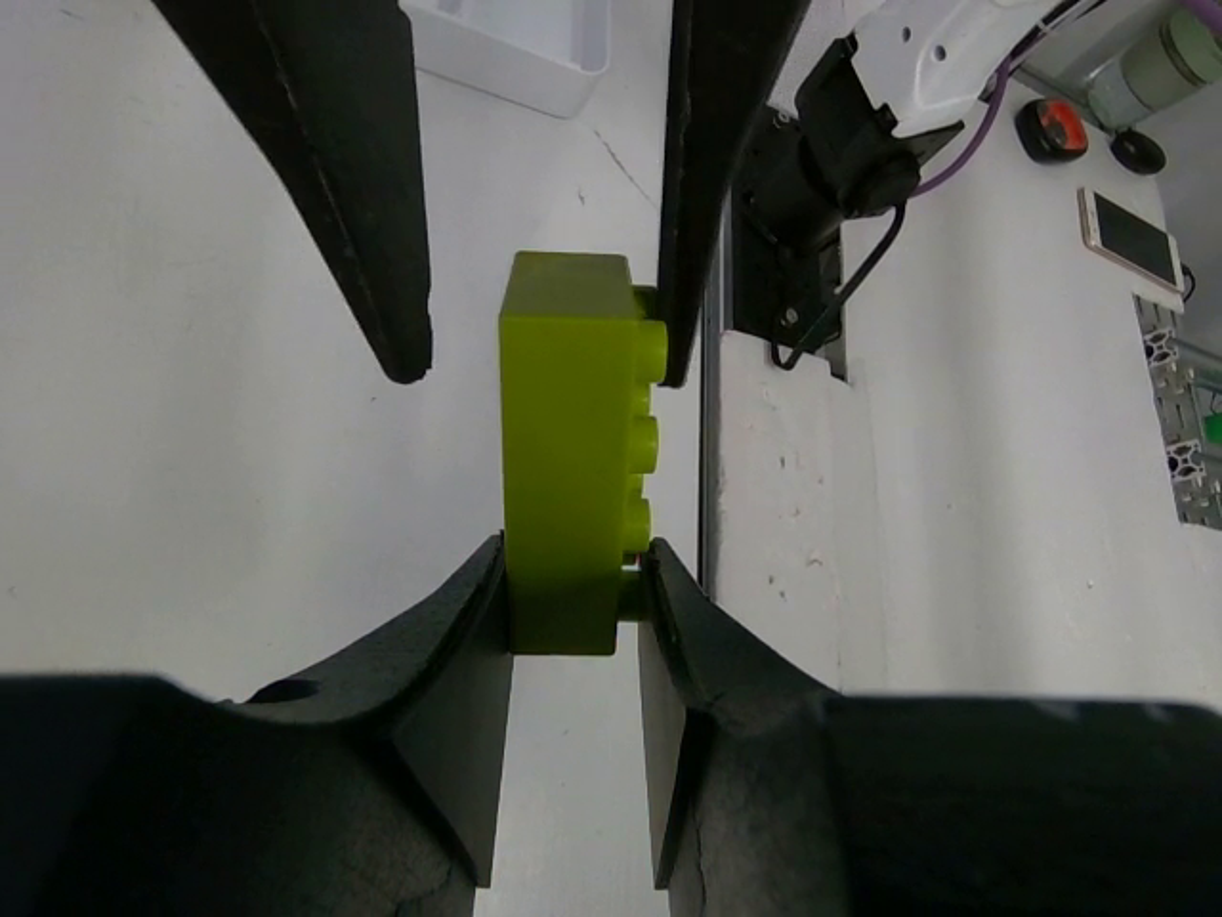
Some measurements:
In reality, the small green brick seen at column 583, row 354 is 0.023 m wide.
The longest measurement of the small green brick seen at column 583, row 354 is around 0.069 m.
